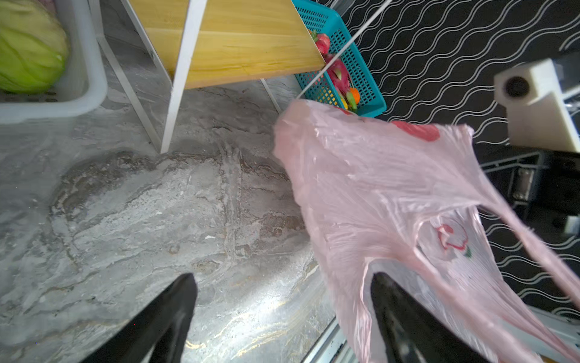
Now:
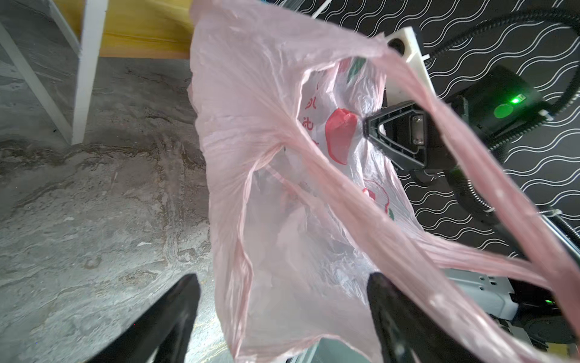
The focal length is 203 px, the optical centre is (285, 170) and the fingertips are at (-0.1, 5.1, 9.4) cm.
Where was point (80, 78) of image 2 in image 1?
[170, 107]
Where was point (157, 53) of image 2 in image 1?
[226, 80]
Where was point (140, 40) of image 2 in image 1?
[214, 71]
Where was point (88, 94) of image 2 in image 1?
[175, 117]
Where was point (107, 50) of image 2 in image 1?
[189, 84]
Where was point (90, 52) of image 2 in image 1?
[178, 90]
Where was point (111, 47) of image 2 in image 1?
[192, 82]
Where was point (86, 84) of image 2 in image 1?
[173, 111]
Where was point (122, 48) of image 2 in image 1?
[200, 81]
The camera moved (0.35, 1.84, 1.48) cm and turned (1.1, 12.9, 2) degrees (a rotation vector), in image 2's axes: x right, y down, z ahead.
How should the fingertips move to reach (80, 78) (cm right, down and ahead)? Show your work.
In image 1: (170, 107)
Lens distortion: small
Without the rotation = (170, 107) rotated by (-1.1, -12.9, -2) degrees = (98, 106)
Parallax in y = 106 - 78 = 28 px
Pixels from centre = 106 - 170 = -64 px
Depth = (focal length · move down - pixels from centre · move ahead) / parallax = (203 · 1.84 - (-64) · 1.48) / 28 = (373.52 - (-94.72)) / 28 = 468.24 / 28 = 16.7 cm
Right of the camera ≈ -16.9 cm
Down from the camera ≈ -7.1 cm
Offset = (right, down, depth) - fingertips = (-16.9, -7.1, 16.7) - (-0.1, 5.1, 9.4) = (-16.8, -12.2, 7.3) cm
Would closing now pinch that exact spot? no
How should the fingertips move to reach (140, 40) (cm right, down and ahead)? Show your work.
In image 1: (214, 71)
Lens distortion: small
Without the rotation = (214, 71) rotated by (-1.1, -12.9, -2) degrees = (154, 68)
Parallax in y = 68 - 40 = 28 px
Pixels from centre = 68 - 170 = -102 px
Depth = (focal length · move down - pixels from centre · move ahead) / parallax = (203 · 1.84 - (-102) · 1.48) / 28 = (373.52 - (-150.96)) / 28 = 524.48 / 28 = 18.7 cm
Right of the camera ≈ -13.4 cm
Down from the camera ≈ -11.2 cm
Offset = (right, down, depth) - fingertips = (-13.4, -11.2, 18.7) - (-0.1, 5.1, 9.4) = (-13.3, -16.3, 9.3) cm
Would closing now pinch that exact spot? no
